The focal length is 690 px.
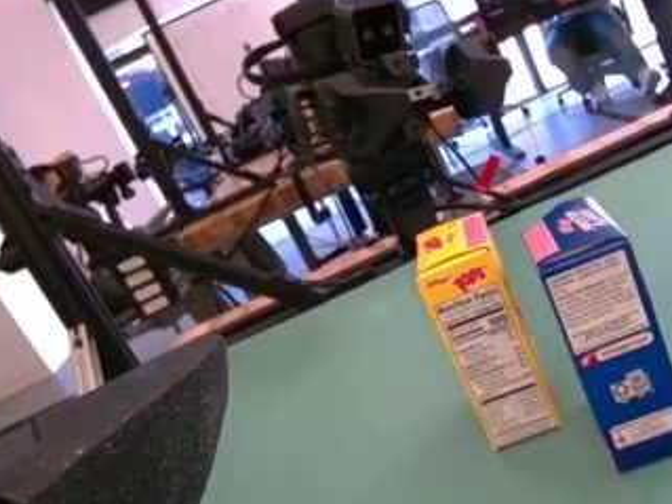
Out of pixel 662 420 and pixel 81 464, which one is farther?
pixel 662 420

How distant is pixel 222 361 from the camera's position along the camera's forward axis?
10.8 centimetres

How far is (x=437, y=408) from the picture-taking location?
18.77 inches

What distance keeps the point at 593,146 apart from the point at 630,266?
541mm

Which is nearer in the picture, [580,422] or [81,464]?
[81,464]

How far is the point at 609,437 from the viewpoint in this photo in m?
0.33

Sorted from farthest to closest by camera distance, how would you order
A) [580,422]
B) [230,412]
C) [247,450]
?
[230,412] > [247,450] > [580,422]

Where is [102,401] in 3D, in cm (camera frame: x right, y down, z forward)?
(-2.7, 1.8, 8.4)

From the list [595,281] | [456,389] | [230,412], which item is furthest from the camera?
[230,412]

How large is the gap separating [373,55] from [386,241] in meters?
0.34

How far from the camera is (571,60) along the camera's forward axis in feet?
10.47

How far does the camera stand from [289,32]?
55.9 cm

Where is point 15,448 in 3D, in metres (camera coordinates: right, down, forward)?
(-0.032, 0.020, 0.074)

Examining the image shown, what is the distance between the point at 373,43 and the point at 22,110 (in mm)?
3651

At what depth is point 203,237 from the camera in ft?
6.31

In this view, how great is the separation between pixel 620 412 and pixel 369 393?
9.85 inches

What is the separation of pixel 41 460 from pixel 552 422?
1.208 feet

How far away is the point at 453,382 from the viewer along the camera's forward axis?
1.636 feet

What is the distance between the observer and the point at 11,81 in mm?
3724

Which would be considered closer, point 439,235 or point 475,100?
point 439,235

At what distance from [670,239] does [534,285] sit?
118 mm

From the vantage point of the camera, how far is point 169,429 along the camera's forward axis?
8.9cm

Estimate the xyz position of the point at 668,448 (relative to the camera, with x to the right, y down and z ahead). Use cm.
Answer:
(16.7, 9.9, 32.7)
